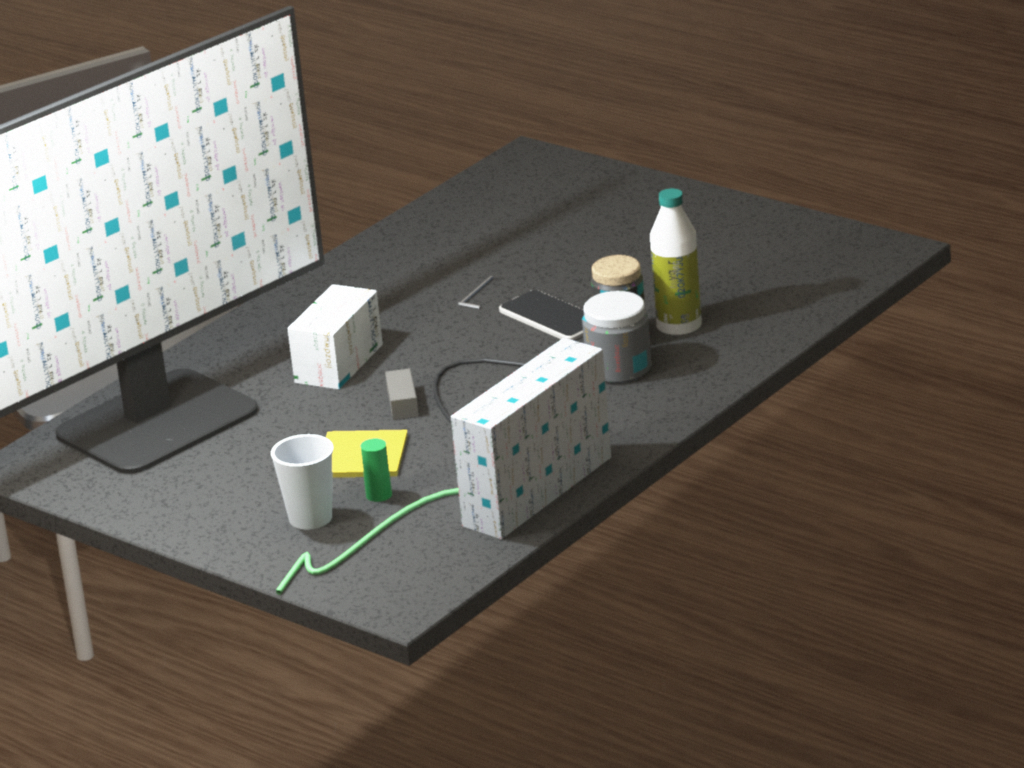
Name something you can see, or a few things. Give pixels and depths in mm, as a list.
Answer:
- cup (305, 479): 3986 mm
- bottle (675, 267): 4340 mm

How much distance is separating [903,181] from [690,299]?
8.581ft

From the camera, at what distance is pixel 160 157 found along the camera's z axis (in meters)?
4.15

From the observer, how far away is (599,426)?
4.08 m

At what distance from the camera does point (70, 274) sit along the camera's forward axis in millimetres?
4112

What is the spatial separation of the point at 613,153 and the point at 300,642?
1907 mm

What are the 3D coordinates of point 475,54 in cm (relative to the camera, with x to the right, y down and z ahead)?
(-8.3, -74.7, 766.5)

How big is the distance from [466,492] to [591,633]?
1573 millimetres

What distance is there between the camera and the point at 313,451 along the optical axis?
4041 millimetres

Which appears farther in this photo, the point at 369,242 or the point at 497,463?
the point at 369,242

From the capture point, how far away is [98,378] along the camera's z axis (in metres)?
5.45

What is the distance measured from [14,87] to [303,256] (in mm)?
1323

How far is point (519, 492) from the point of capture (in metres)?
3.98

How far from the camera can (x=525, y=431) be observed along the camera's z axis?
395.8 centimetres

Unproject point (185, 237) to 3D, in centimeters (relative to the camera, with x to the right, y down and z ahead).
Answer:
(-40.8, -18.3, 422.2)

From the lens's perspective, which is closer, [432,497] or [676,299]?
[432,497]

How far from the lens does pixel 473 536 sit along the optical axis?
3983mm

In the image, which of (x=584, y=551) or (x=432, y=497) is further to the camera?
(x=584, y=551)
